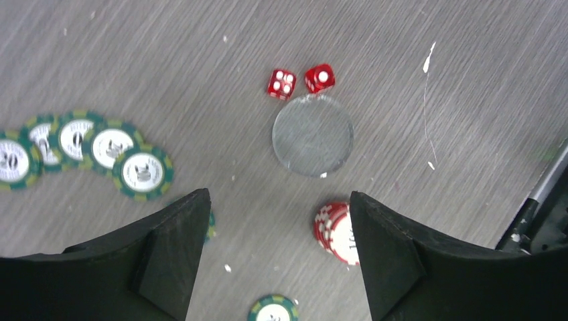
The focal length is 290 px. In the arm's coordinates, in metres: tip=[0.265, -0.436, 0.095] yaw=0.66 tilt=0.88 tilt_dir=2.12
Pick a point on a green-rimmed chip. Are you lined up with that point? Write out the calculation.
Green-rimmed chip: at (143, 168)
Spot straight below the gripper: (266, 185)
Offset right in the picture ≈ -0.088 m
Offset up in the picture ≈ 0.014 m
Picture right, in the arm's axes = (cos(yaw), sin(yaw)) = (cos(0.66), sin(0.66)) = (0.790, 0.613)
Picture up, in the arm's axes = (-sin(yaw), cos(yaw)) = (-0.613, 0.790)
Move = offset right * picture right + offset up * picture up = -0.088 * (0.790, 0.613) + 0.014 * (-0.613, 0.790) = (-0.078, -0.043) m
Target = tip + move = (0.265, -0.436) + (-0.078, -0.043) = (0.187, -0.479) m
Distance to move = sqrt((-0.078)^2 + (-0.043)^2) = 0.089 m
Lined up (within 0.02 m)? 0.089 >= 0.02, so no
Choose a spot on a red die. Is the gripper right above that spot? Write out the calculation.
Red die: at (282, 79)
Spot straight below the gripper: (266, 185)
Offset right in the picture ≈ 0.010 m
Offset up in the picture ≈ 0.077 m
Picture right, in the arm's axes = (cos(yaw), sin(yaw)) = (cos(0.66), sin(0.66)) = (0.790, 0.613)
Picture up, in the arm's axes = (-sin(yaw), cos(yaw)) = (-0.613, 0.790)
Move = offset right * picture right + offset up * picture up = 0.010 * (0.790, 0.613) + 0.077 * (-0.613, 0.790) = (-0.039, 0.067) m
Target = tip + move = (0.265, -0.436) + (-0.039, 0.067) = (0.226, -0.369) m
Distance to move = sqrt((-0.039)^2 + 0.067^2) = 0.078 m
Lined up (within 0.02 m)? 0.078 >= 0.02, so no
